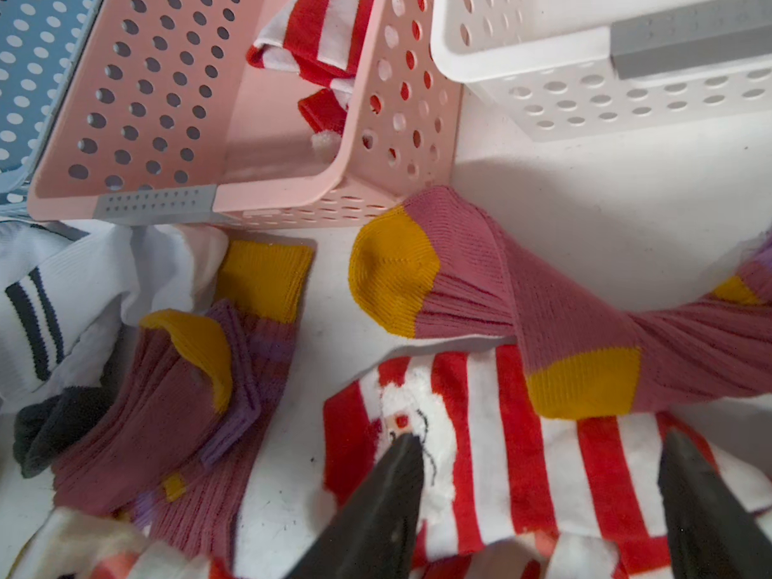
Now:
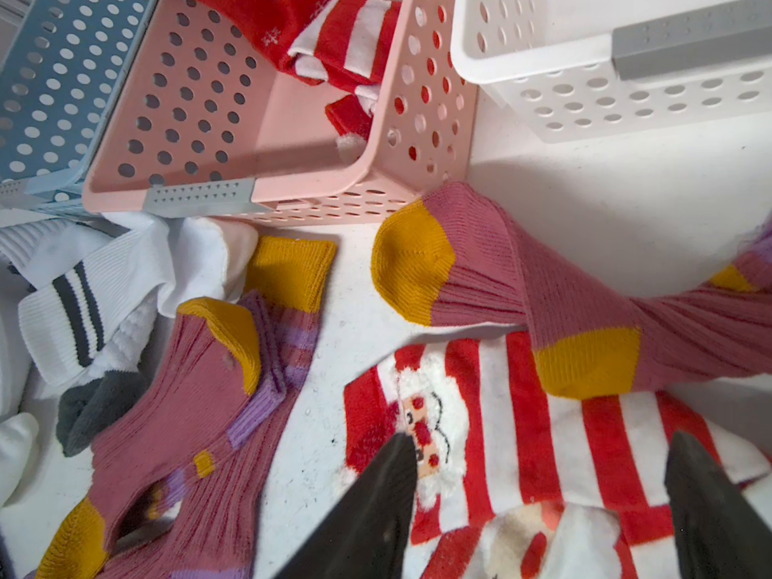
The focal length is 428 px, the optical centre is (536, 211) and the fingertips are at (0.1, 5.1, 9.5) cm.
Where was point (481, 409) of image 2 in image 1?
[469, 429]
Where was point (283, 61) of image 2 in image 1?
[250, 53]
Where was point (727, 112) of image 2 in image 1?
[730, 110]
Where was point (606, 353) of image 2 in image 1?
[603, 374]
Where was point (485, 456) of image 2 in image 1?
[474, 481]
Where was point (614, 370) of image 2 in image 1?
[611, 391]
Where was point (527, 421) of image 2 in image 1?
[518, 443]
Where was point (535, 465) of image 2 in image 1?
[527, 491]
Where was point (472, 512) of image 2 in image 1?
[460, 540]
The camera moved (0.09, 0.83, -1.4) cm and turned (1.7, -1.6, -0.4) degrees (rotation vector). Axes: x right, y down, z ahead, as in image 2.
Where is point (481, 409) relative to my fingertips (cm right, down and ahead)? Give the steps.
Match in image 1: (469, 429)
Lens distortion: small
Corrected for the turn = (469, 429) rotated by (-1.7, 1.6, 0.4) degrees = (479, 444)
Parallax in y = 444 - 409 = 35 px
Pixels from centre = 444 - 211 = 233 px
Depth = (focal length * move down - pixels from centre * move ahead) / parallax = (428 * 0.83 - 233 * (-1.4)) / 35 = (355.24 - (-326.2)) / 35 = 681.44 / 35 = 19.5 cm
Right of the camera ≈ -2.5 cm
Down from the camera ≈ 8.4 cm
Offset = (right, down, depth) - fingertips = (-2.5, 8.4, 19.5) - (0.1, 5.1, 9.5) = (-2.6, 3.3, 10.0) cm
Between the fingers? no
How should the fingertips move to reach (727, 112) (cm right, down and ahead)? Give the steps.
Match in image 1: (730, 110)
Lens distortion: small
Corrected for the turn = (730, 110) rotated by (-1.7, 1.6, 0.4) degrees = (744, 123)
Parallax in x = 744 - 727 = 17 px
Pixels from centre = 744 - 536 = 208 px
Depth = (focal length * move right - pixels from centre * move ahead) / parallax = (428 * 0.09 - 208 * (-1.4)) / 17 = (38.52 - (-291.2)) / 17 = 329.72 / 17 = 19.4 cm
Right of the camera ≈ 8.6 cm
Down from the camera ≈ -4.2 cm
Offset = (right, down, depth) - fingertips = (8.6, -4.2, 19.4) - (0.1, 5.1, 9.5) = (8.5, -9.3, 9.9) cm
Between the fingers? no
